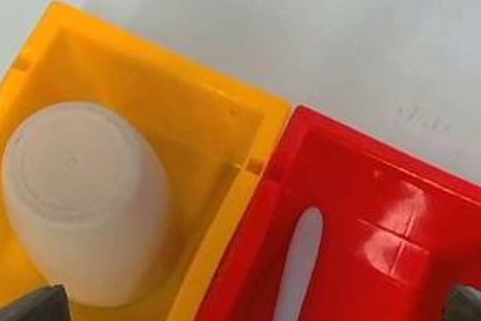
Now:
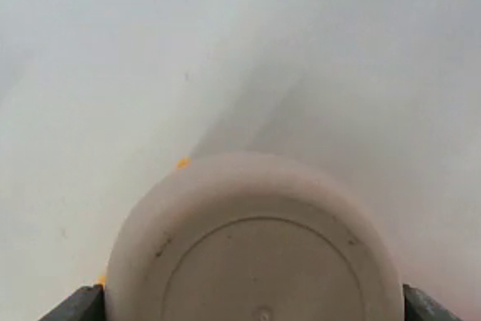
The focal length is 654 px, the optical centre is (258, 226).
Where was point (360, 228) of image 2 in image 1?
moved
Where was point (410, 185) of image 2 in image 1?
[308, 48]
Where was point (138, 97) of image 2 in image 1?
out of view
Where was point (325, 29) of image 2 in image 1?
out of view
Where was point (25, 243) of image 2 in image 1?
out of view
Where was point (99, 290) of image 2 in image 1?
on the gripper
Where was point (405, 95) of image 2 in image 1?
out of view
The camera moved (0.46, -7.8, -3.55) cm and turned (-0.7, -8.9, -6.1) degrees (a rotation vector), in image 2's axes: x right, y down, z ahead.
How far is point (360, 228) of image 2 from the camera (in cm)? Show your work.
Same point in image 1: it moved, so can't triangulate
Depth by eye ≈ 12.0 cm
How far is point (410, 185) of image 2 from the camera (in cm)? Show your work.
Same point in image 1: (308, 48)
Lens distortion: small
Corrected for the turn = (308, 48) rotated by (0.7, 8.9, 6.1) degrees = (432, 47)
Shift in y = 47 - 185 = -138 px
Pixels from centre = 47 - 226 = -179 px
Depth = (focal length × move down - pixels from centre × move ahead) / shift = (654 × (-7.8) - (-179) × (-3.55)) / (-138) = (-5101.2 - 635.45) / (-138) = -5736.65 / (-138) = 41.6 cm
